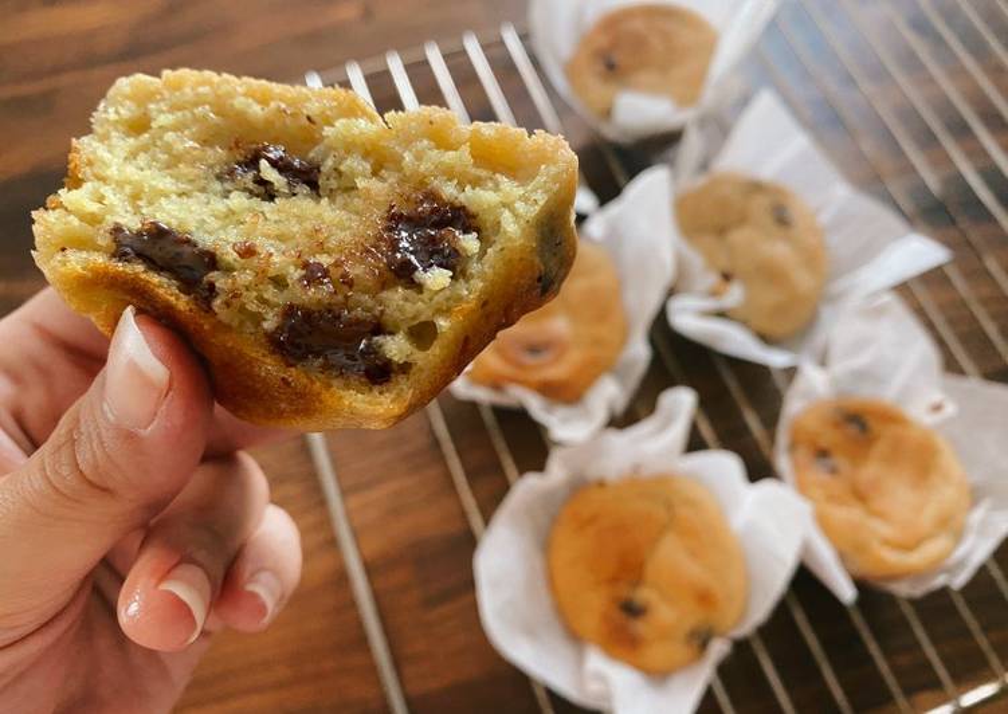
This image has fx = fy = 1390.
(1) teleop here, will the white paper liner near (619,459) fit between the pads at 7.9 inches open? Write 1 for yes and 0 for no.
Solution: 1
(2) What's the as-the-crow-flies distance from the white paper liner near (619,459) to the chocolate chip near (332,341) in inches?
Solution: 6.2 inches
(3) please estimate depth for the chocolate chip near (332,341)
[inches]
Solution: 8.2 inches
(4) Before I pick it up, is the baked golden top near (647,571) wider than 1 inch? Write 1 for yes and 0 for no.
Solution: 1
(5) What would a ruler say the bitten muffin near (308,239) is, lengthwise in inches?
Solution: 3.2 inches
